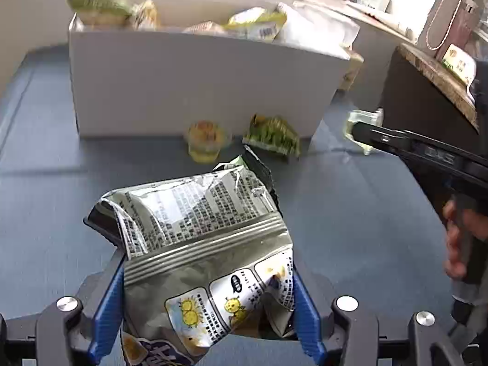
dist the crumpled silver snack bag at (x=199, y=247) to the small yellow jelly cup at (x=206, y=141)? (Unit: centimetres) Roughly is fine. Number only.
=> 18
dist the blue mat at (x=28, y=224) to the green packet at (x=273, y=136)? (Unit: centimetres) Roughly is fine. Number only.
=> 25
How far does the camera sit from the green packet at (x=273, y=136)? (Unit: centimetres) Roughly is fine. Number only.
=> 29
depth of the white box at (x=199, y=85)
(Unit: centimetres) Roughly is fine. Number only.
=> 27
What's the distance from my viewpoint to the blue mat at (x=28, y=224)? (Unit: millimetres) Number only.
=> 204
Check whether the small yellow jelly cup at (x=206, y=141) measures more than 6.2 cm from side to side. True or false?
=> false
